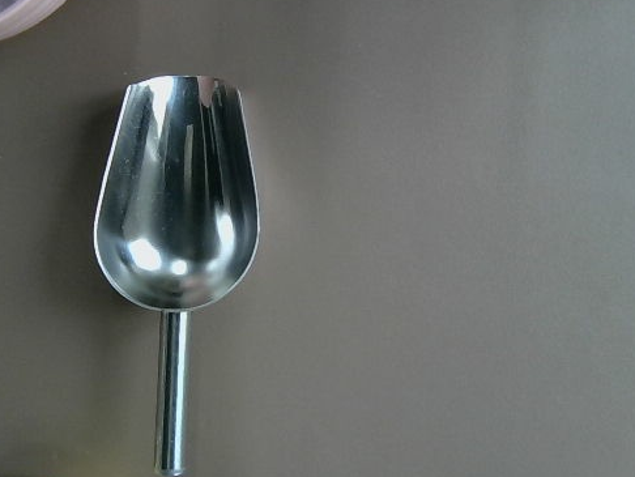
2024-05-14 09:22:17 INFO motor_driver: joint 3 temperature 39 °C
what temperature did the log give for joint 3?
39 °c
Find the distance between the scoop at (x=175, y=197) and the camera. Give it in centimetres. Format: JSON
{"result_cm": 37.5}
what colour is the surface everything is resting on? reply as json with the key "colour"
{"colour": "grey-brown"}
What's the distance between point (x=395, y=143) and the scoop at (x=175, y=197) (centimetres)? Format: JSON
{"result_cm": 14.4}
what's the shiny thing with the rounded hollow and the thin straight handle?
it's a metal scoop.
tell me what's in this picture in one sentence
a shiny metal scoop lies on a plain grey-brown surface, with the edge of a pale pinkish round object in the top left corner.
